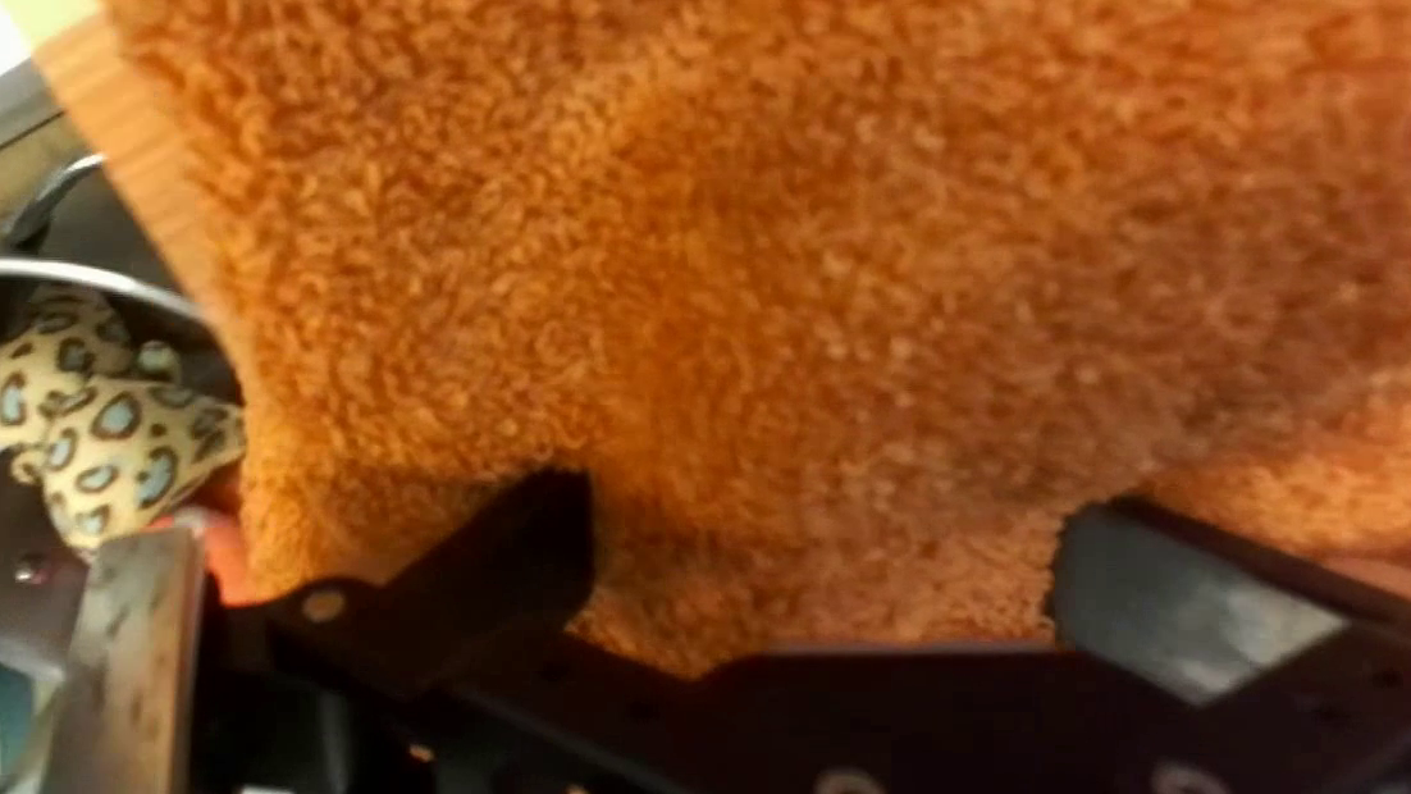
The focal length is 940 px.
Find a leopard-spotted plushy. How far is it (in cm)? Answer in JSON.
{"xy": [78, 405], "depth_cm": 21.8}
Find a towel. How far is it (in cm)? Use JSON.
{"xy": [858, 202], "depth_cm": 10.3}
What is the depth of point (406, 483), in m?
0.123
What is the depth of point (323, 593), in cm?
10.2
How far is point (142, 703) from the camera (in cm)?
8.3
